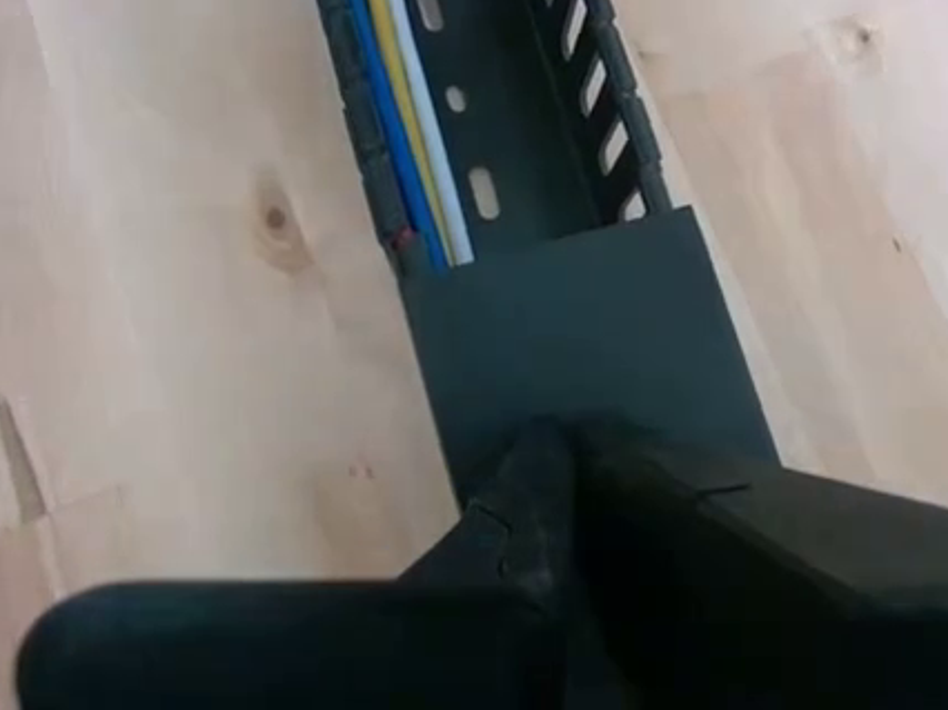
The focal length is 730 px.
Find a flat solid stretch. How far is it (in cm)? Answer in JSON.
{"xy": [586, 332], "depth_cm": 11.1}
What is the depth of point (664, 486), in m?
0.073
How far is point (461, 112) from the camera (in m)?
0.149
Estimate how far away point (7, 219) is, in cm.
16.4
